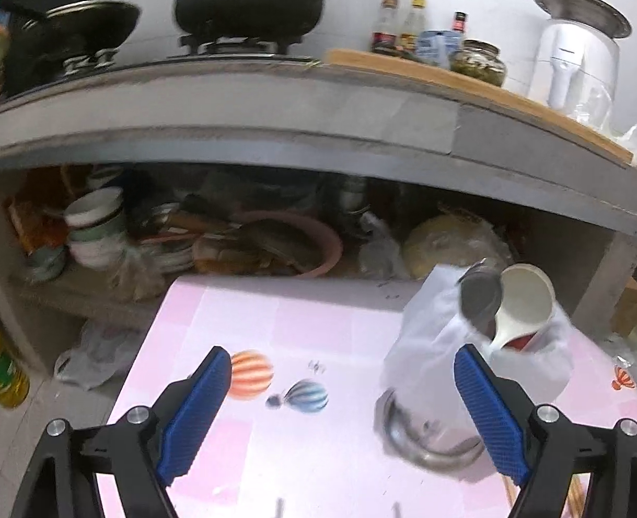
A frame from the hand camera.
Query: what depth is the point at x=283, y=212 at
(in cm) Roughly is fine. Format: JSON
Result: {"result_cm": 73}
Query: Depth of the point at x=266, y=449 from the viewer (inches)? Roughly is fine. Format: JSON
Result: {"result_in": 10}
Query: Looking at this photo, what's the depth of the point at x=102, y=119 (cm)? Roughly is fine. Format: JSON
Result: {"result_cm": 28}
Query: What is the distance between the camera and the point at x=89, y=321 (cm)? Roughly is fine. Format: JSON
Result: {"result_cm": 87}
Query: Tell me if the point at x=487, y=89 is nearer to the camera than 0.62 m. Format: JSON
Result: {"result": true}
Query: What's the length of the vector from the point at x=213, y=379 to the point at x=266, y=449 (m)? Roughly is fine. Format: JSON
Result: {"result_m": 0.21}
